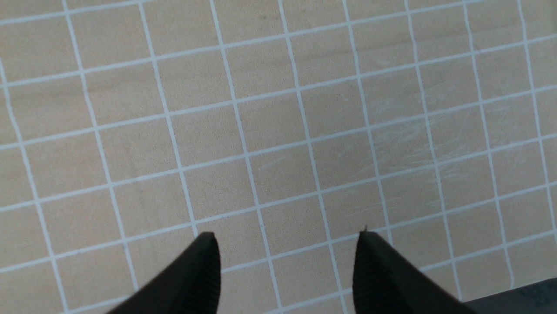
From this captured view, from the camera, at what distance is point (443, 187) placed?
31.4cm

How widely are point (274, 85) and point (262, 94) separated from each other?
11 mm

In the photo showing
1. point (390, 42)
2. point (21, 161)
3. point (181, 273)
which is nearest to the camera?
point (181, 273)

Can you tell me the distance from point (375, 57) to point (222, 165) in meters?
0.14

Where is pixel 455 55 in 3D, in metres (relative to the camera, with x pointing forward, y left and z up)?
(0.310, -0.138, 0.084)

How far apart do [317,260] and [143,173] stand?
0.14 metres

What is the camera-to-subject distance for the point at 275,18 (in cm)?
28.6

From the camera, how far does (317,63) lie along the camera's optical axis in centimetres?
29.2

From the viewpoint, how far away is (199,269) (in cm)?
9.2

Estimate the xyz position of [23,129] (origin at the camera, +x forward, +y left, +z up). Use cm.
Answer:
(26.2, 17.0, 2.1)

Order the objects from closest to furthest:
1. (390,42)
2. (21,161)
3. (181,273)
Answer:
1. (181,273)
2. (21,161)
3. (390,42)

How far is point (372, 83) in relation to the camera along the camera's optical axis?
0.984 ft

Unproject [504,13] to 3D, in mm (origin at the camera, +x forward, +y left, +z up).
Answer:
(315, -179, 119)

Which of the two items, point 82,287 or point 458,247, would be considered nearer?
point 82,287

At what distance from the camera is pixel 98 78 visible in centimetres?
26.8

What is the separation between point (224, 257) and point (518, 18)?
0.30 metres

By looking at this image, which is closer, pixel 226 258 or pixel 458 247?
pixel 226 258

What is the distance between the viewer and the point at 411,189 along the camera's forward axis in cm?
31.0

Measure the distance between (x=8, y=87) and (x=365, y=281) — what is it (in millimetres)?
267

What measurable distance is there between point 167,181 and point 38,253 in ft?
0.32

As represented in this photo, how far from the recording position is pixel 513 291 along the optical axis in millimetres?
332

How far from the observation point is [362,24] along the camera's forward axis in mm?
296

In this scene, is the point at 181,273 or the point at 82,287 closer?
the point at 181,273
